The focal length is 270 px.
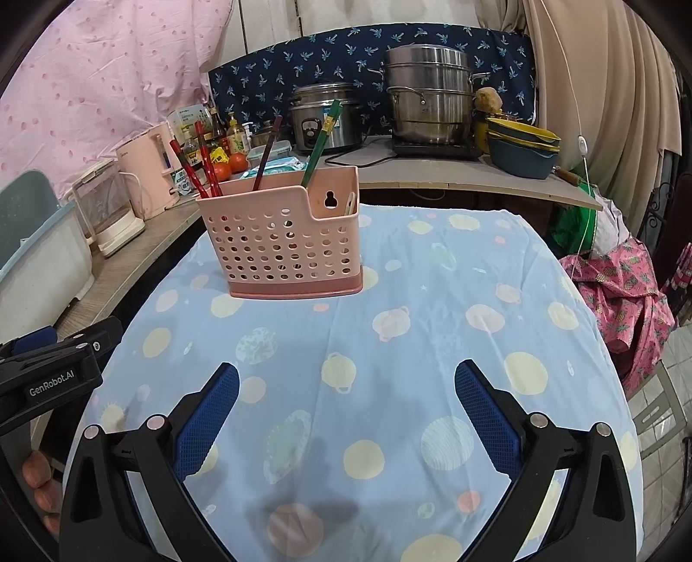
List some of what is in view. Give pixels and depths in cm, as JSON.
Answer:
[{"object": "pink perforated utensil holder", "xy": [281, 237], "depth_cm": 28.7}, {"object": "steel steamer pot", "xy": [428, 99], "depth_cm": 58.8}]

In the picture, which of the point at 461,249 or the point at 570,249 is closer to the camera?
the point at 461,249

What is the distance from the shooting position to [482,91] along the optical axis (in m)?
0.629

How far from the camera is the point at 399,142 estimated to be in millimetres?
728

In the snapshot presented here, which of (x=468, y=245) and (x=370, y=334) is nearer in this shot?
(x=370, y=334)

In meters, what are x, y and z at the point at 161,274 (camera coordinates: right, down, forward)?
(-0.401, -0.035, 0.474)

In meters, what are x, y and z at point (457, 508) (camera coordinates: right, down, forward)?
(0.086, 0.170, 0.144)

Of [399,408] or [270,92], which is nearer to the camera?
[399,408]

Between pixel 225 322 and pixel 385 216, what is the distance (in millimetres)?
332

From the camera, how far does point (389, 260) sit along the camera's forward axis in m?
0.382

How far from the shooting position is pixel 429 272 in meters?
0.355

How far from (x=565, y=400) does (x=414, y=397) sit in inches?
6.54

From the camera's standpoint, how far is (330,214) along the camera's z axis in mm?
333

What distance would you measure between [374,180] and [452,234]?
0.856ft

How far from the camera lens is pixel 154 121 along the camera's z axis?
68.0 cm

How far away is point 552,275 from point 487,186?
30.8cm

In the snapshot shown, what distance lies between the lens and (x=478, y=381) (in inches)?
3.56

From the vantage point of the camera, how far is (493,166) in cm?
66.7
